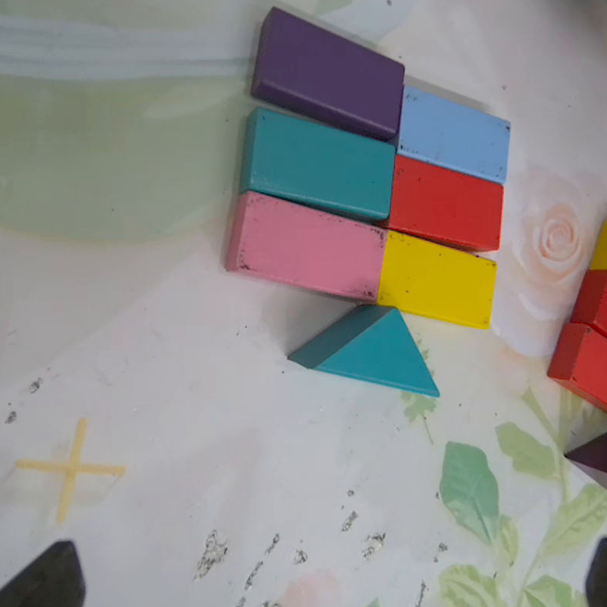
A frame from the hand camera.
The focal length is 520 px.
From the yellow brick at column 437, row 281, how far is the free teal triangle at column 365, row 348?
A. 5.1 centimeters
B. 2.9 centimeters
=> A. 5.1 centimeters
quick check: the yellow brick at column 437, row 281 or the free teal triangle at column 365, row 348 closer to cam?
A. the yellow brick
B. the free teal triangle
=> B. the free teal triangle
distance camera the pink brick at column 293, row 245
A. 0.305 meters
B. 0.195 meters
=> B. 0.195 meters
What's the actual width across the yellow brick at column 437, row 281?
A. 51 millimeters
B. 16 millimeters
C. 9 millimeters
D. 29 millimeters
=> D. 29 millimeters
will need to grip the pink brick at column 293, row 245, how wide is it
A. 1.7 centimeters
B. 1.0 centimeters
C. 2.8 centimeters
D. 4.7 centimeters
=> C. 2.8 centimeters
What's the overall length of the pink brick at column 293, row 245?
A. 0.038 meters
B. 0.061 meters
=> B. 0.061 meters
